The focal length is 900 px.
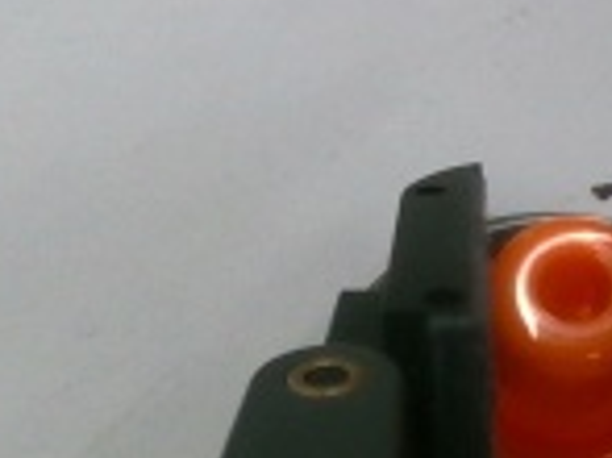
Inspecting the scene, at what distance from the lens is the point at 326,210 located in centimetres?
15.1

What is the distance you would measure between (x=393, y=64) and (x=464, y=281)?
0.312 ft

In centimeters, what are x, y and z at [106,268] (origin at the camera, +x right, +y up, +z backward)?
(-2.9, -0.6, -14.8)

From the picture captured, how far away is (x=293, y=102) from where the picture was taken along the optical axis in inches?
6.52

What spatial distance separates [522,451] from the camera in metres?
0.099

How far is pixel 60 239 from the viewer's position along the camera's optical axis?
5.98 inches

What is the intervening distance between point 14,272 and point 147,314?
22 mm

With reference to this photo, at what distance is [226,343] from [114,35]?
69 millimetres

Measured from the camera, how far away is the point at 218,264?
14.6cm

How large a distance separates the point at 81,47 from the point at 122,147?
0.084ft

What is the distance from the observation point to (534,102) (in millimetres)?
162

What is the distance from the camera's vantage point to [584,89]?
0.533 ft

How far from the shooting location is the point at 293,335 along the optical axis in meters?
0.137

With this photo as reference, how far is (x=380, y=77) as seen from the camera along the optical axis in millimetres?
168

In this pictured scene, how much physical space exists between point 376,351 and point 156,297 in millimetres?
71

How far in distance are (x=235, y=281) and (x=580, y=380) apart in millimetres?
65

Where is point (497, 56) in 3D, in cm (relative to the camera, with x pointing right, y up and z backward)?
(3.6, 3.2, -16.9)

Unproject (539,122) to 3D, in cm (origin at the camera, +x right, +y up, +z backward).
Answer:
(4.1, 1.9, -15.8)
